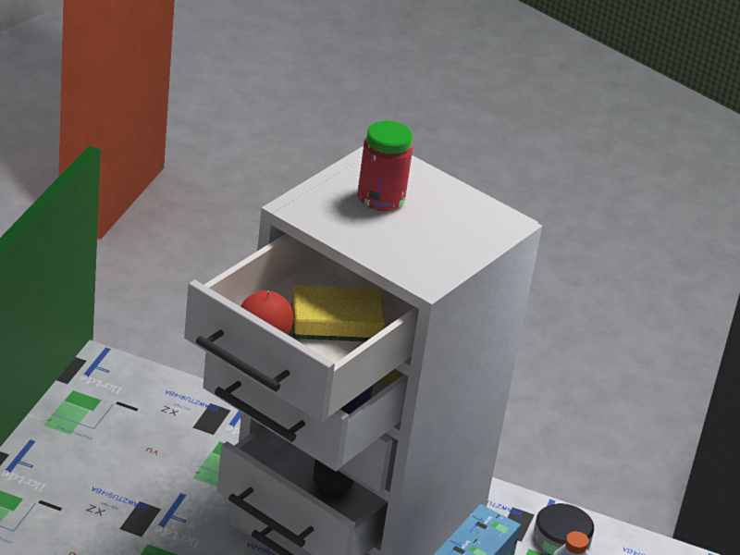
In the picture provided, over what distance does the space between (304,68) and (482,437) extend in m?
3.002

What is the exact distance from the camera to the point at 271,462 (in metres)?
2.895

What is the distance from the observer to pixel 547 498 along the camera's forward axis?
308.8 cm

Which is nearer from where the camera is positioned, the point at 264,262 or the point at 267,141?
the point at 264,262

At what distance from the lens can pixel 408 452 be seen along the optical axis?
266.4cm

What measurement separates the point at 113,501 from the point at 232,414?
263mm

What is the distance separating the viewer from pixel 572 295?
16.494 feet

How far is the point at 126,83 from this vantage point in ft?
15.869

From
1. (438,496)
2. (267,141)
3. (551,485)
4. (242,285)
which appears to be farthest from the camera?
(267,141)

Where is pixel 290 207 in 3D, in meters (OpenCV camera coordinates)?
(-0.100, -0.088, 2.647)

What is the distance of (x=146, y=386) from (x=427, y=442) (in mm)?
643

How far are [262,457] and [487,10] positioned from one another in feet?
11.185

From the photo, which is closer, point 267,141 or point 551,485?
point 551,485

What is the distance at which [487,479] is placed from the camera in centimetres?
292.5

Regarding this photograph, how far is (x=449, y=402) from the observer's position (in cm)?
269.6

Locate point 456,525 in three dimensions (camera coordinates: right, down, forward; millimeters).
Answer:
(120, 346, 2912)

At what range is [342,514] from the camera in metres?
2.826
